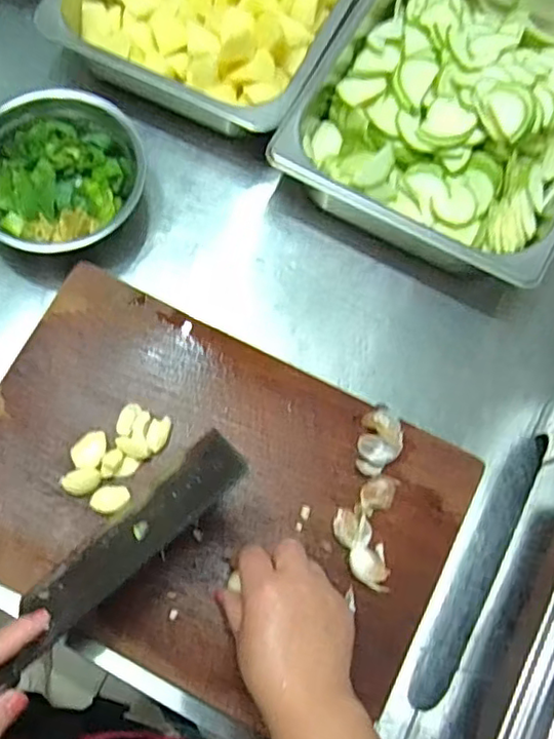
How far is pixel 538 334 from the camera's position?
637 millimetres

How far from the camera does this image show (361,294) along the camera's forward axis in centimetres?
63.0

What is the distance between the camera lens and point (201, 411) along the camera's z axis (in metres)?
0.532

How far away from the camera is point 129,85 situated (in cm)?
64.2

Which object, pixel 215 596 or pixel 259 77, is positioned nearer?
pixel 215 596

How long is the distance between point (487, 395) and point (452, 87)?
0.287 metres

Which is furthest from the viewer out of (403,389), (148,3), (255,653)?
(148,3)

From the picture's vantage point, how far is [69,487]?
486 millimetres

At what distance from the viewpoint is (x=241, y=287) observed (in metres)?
0.623

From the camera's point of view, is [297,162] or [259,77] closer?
[297,162]

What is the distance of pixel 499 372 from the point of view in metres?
0.626

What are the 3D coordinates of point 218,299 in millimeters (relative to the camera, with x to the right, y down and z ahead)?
(-59, -65, 613)

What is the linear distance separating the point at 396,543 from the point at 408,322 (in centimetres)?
21.4

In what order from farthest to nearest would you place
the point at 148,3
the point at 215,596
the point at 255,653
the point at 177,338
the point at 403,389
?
the point at 148,3 > the point at 403,389 > the point at 177,338 > the point at 215,596 > the point at 255,653

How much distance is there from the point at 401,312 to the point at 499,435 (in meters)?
0.143

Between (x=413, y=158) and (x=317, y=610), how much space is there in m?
0.418

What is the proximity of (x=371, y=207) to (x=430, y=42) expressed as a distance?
0.596 feet

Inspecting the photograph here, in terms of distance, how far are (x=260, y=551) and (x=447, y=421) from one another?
0.796 feet

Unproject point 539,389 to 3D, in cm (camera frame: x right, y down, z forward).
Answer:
(23.4, 2.2, 61.9)

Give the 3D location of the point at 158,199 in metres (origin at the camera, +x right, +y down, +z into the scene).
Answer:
(-0.119, -0.164, 0.631)

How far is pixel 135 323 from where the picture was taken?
1.807ft

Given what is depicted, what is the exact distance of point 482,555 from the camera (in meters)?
0.557
